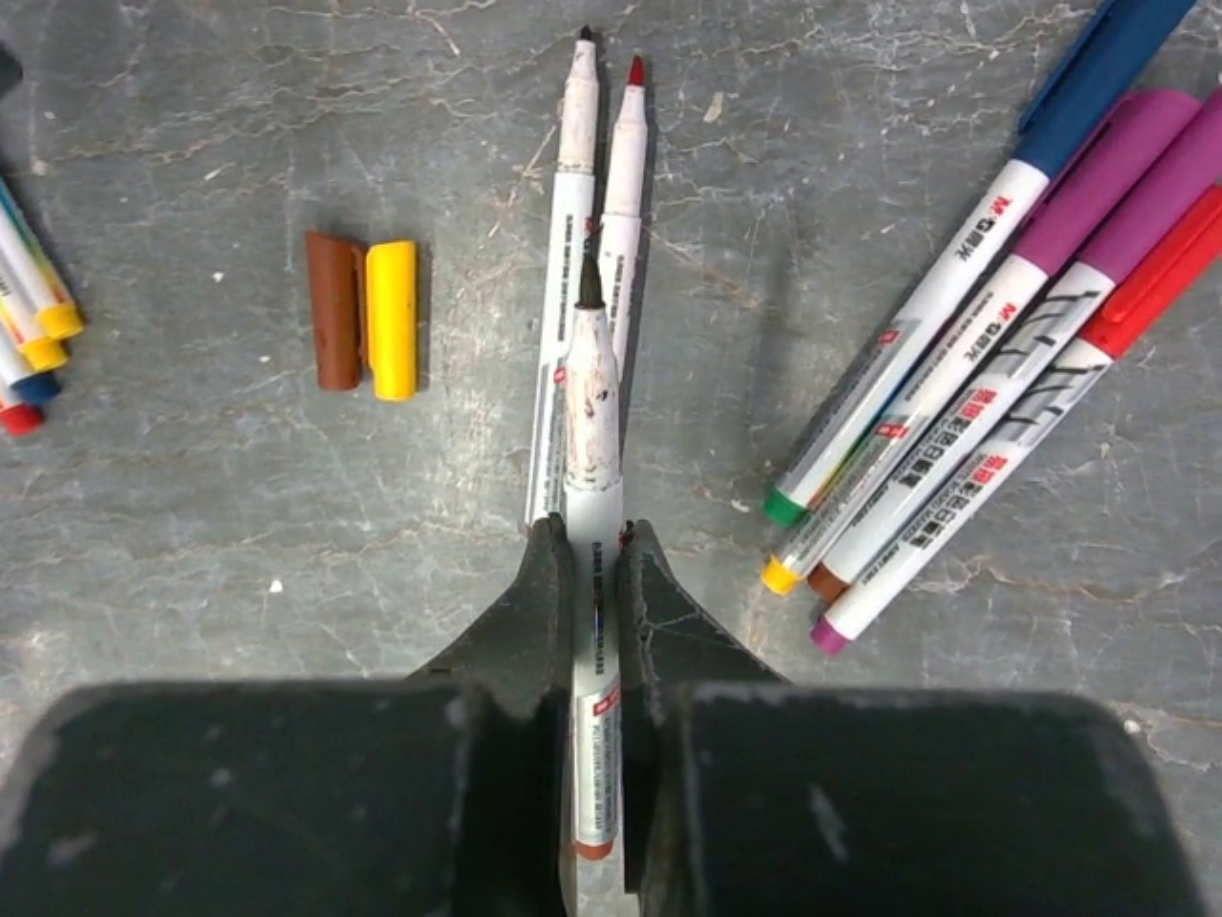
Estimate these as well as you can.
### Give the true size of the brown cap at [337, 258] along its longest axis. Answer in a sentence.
Lengthwise, the brown cap at [337, 258] comes in at around 1.5 in.

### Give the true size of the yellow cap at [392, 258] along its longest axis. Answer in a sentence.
Lengthwise, the yellow cap at [392, 258] comes in at around 1.6 in.

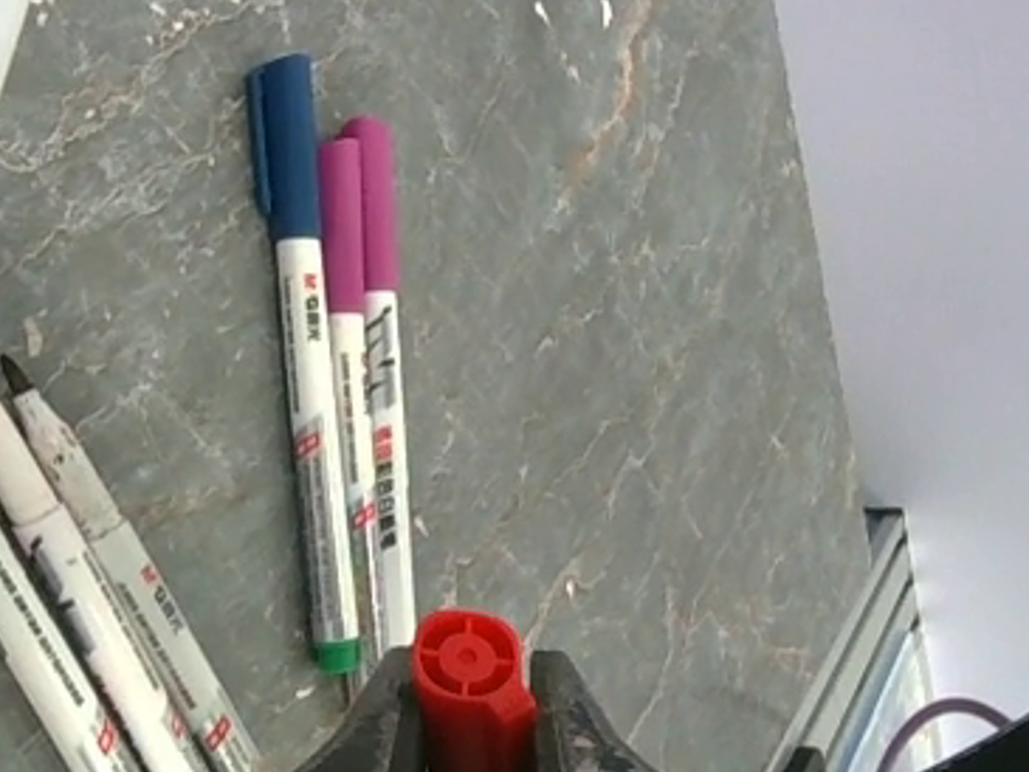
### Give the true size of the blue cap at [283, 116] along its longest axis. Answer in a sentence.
Lengthwise, the blue cap at [283, 116] comes in at around 1.5 in.

